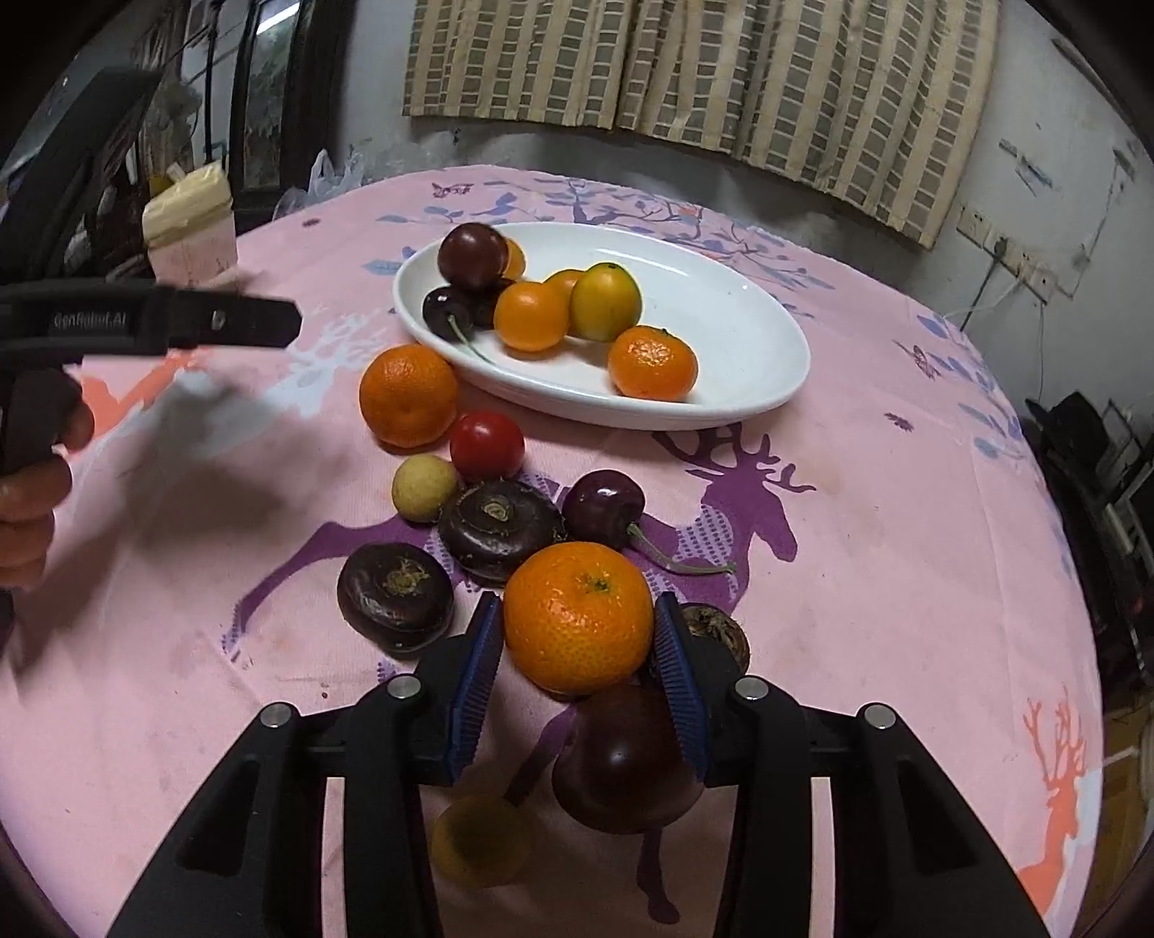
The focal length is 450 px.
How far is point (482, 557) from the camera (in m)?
0.14
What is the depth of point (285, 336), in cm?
12.6
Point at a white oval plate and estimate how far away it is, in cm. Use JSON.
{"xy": [750, 338], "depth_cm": 27.2}
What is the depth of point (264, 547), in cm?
14.0
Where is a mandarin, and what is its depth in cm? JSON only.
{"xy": [577, 616], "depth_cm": 11.0}
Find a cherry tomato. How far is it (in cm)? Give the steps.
Location: (487, 444)
Endpoints: (449, 449), (523, 439)
Size in the image = sqrt((523 - 449)^2 + (449 - 439)^2) = 75 px
Real size ≈ 2.9 cm
Depth = focal length * real size / size in the image = 450 * 2.9 / 75 = 17.4 cm
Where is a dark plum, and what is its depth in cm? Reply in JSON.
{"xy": [473, 255], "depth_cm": 19.5}
